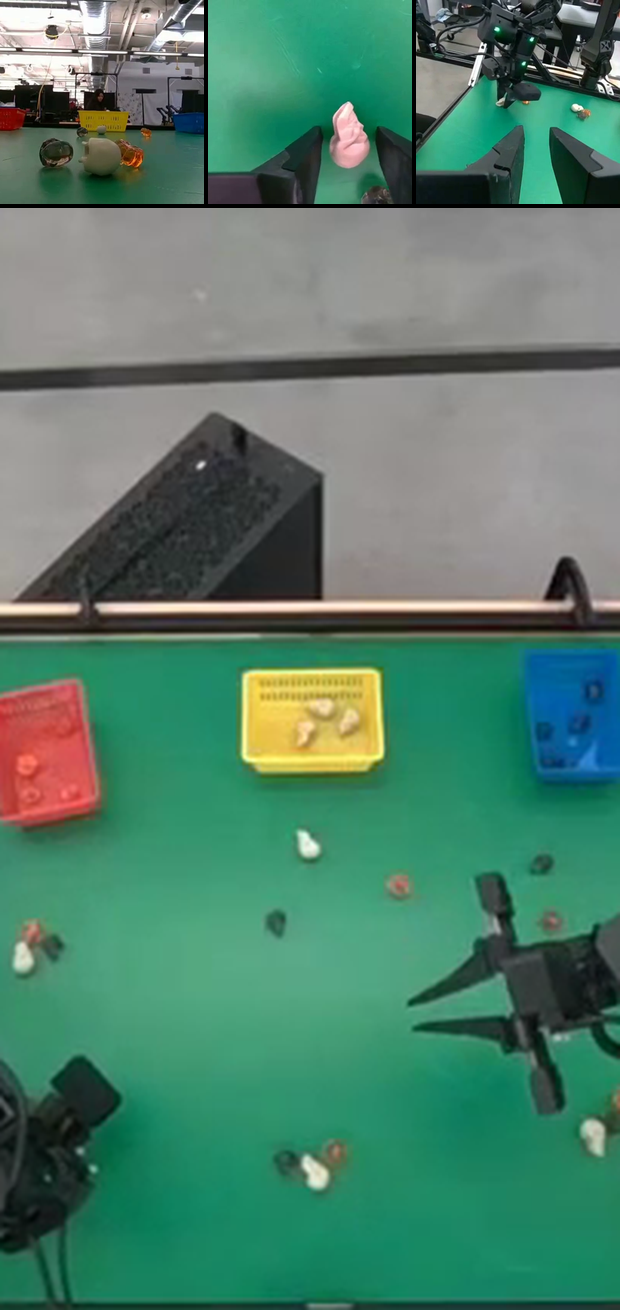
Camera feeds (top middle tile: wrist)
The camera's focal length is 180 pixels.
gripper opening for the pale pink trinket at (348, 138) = 1.9 centimetres
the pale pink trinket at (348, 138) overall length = 3.1 centimetres
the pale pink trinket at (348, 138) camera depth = 9.6 centimetres
